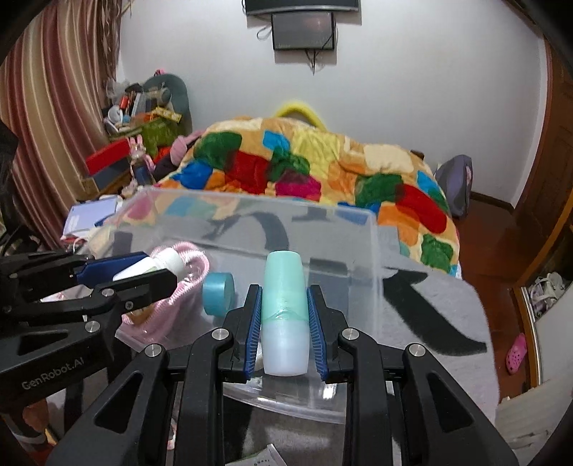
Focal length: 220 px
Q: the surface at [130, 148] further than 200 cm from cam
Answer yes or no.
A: No.
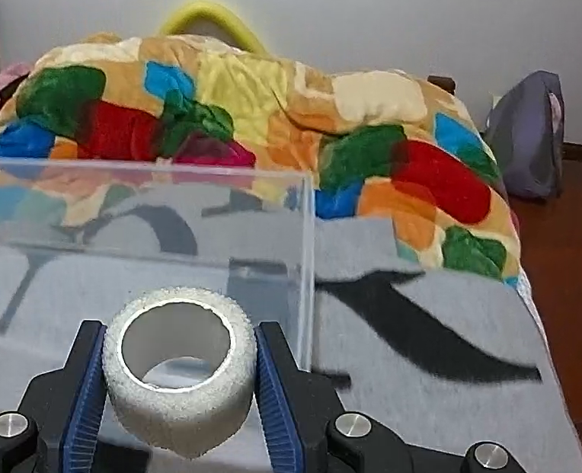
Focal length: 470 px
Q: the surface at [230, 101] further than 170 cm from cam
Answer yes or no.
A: No.
